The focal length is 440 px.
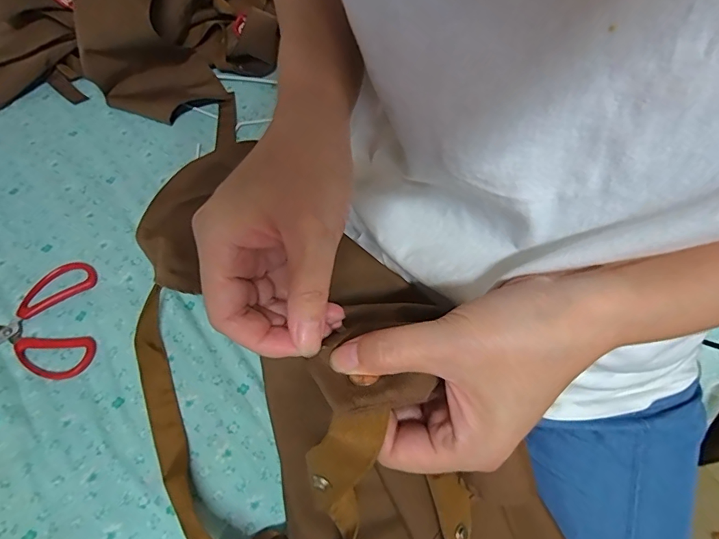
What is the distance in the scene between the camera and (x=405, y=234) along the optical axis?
308mm

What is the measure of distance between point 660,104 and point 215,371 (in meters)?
0.429

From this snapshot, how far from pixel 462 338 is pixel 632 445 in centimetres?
30.5

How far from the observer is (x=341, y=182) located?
205 millimetres

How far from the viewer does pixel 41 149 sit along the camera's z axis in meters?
0.621

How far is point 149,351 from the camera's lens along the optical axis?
1.480 ft

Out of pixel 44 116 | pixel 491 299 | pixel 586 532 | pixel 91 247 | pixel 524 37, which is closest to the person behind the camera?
pixel 524 37

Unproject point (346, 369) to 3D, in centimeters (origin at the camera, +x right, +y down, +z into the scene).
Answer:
(-0.6, 4.6, 20.3)

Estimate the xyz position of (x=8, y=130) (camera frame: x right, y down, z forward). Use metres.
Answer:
(-0.523, -0.207, 0.652)

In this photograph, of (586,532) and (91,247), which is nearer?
(586,532)

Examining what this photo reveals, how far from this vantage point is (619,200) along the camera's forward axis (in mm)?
204

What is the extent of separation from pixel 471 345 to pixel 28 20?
90.4 cm

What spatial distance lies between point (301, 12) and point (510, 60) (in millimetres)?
141

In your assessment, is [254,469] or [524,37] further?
[254,469]

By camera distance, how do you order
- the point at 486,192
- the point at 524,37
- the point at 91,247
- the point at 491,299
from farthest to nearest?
the point at 91,247, the point at 486,192, the point at 491,299, the point at 524,37

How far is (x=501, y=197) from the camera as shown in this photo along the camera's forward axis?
22.5cm

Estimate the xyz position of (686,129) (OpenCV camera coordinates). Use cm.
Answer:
(12.5, -5.4, 17.0)

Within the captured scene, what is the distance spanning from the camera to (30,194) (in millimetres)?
578

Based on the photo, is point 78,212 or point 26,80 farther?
point 26,80

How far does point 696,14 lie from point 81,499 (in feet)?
1.712

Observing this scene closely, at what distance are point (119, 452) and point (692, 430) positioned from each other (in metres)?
0.522

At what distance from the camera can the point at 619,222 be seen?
202 millimetres

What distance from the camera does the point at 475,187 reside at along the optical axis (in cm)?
23.0
